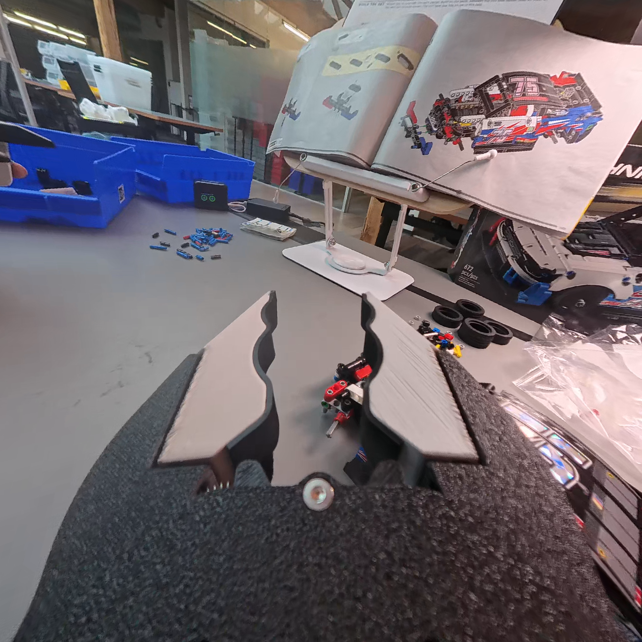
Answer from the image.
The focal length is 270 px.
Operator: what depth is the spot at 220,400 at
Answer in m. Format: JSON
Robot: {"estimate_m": 0.075}
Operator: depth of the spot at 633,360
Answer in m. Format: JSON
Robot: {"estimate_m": 0.313}
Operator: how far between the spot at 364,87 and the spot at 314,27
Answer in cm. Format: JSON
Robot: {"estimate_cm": 523.3}
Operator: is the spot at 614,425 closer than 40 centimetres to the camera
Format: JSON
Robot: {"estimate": true}
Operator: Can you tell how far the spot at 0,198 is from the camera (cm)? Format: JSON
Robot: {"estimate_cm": 38.0}
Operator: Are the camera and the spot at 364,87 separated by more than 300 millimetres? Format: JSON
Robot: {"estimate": true}
